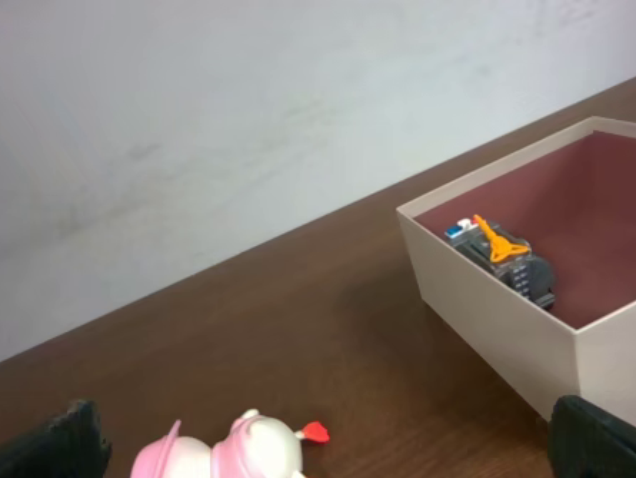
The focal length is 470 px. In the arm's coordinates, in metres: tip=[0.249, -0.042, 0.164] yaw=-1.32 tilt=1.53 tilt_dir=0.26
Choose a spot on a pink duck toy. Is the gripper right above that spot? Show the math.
Pink duck toy: at (242, 474)
Where the gripper would land: below the image
Error right in the image ≈ -0.102 m
Error up in the image ≈ 0.110 m
Image right, in the arm's axes = (cos(yaw), sin(yaw)) = (cos(-1.32), sin(-1.32)) = (0.248, -0.969)
Image up, in the arm's axes = (-sin(yaw), cos(yaw)) = (0.969, 0.248)
Move = error right × image right + error up × image up = -0.102 × (0.248, -0.969) + 0.110 × (0.969, 0.248) = (0.081, 0.126) m
New position = tip + move = (0.249, -0.042) + (0.081, 0.126) = (0.330, 0.084) m
Distance to move = √(0.081² + 0.126²) = 0.150 m
Lined up (within 0.02 m)? 0.150 ≥ 0.02, so no
